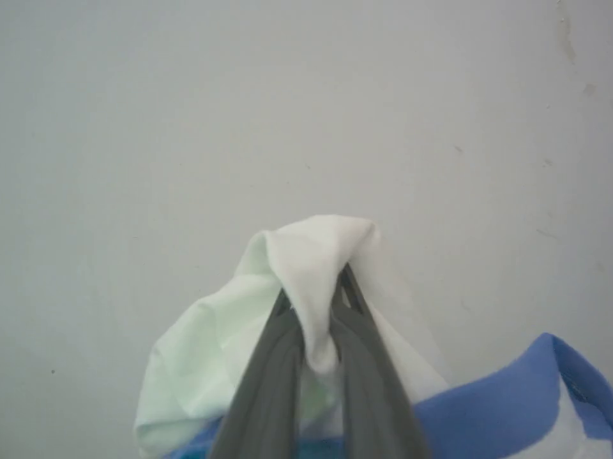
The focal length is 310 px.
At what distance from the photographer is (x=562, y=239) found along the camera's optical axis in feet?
1.233

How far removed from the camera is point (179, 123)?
0.369 metres

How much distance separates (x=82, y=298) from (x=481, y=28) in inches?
23.72

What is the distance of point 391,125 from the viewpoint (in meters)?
0.361

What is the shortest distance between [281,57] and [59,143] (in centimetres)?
28.3

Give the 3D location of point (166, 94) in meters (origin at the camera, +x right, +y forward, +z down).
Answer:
(-0.159, 0.363, -0.153)

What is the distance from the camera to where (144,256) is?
41.3 cm

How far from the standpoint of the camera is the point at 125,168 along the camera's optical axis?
385 mm

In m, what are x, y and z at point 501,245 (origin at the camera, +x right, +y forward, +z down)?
(0.249, 0.384, 0.021)

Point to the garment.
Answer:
(313, 254)

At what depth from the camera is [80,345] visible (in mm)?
461

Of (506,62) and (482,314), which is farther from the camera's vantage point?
(482,314)

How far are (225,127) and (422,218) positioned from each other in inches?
10.22

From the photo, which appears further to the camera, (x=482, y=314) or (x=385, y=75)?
(x=482, y=314)

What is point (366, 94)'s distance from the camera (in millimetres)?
353

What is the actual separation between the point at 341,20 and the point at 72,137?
1.118ft

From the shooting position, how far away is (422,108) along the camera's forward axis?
1.163ft
